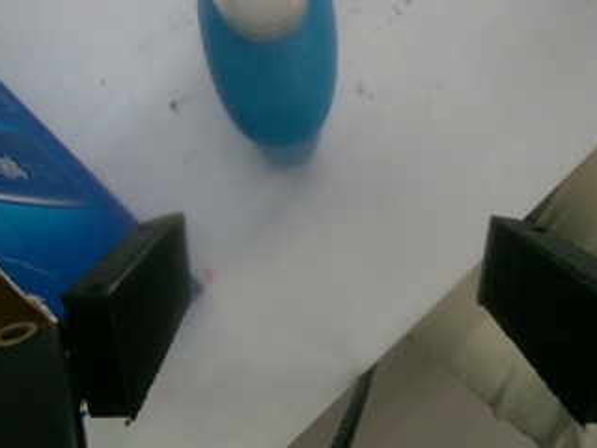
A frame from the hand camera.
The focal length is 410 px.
[request] Range to the box at 2,196?
[reply] Somewhere near 19.5 cm.
[request] Range to the bottle at 273,71?
[reply] Somewhere near 14.4 cm.
[request] Range to the point at 13,372?
[reply] Somewhere near 5.8 cm.
